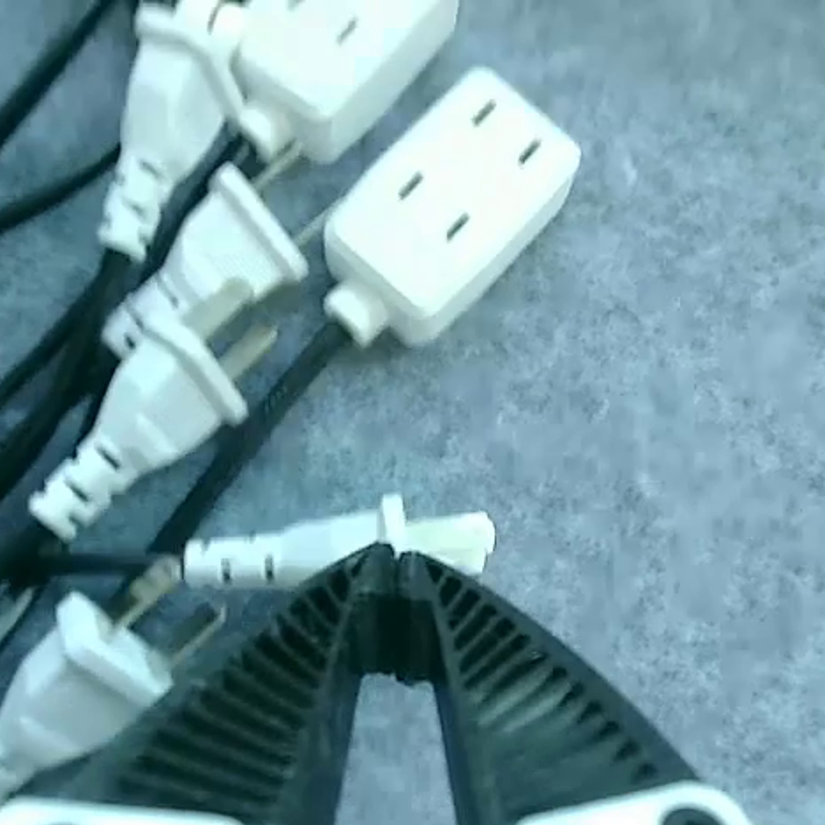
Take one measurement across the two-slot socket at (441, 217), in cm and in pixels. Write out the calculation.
Actual size ≈ 3.1 cm
Edge pixels: (380, 159), (501, 273)
Size in the image = √((501 − 380)² + (273 − 159)²) = 166 px
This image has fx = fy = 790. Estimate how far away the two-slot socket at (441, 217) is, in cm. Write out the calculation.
Distance from the camera = focal length × actual size / size in the image = 790 × 3.1 / 166 = 14.8 cm
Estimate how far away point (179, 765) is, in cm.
8.1
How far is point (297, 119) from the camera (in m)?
0.16
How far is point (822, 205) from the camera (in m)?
0.18
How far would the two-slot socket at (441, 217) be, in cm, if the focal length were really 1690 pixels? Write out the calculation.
Distance from the camera = focal length × actual size / size in the image = 1690 × 3.1 / 166 = 31.6 cm
